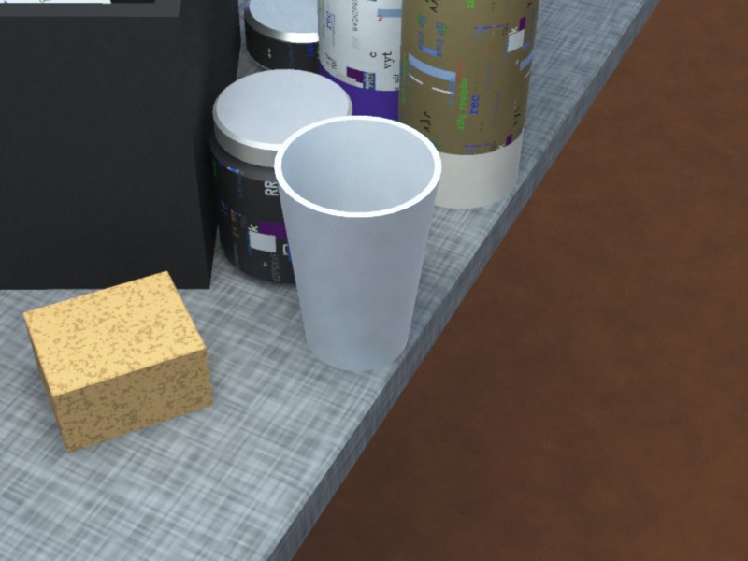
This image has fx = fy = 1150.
What's the difference between how far point (x=212, y=150) is and how far point (x=315, y=216) is from the camera (cm)? -> 9.0cm
Where along the depth axis is the box seen at (x=119, y=360), counting from the camera (cm)? -> 53.8cm
The cup seen at (x=355, y=250) is how far from the camera (cm)? -> 52.3cm
Tell me: point (x=568, y=237) or point (x=268, y=222), which is nearer the camera? -> point (x=268, y=222)
i need the depth for point (x=93, y=338)
In cm, please. -> 54.8cm
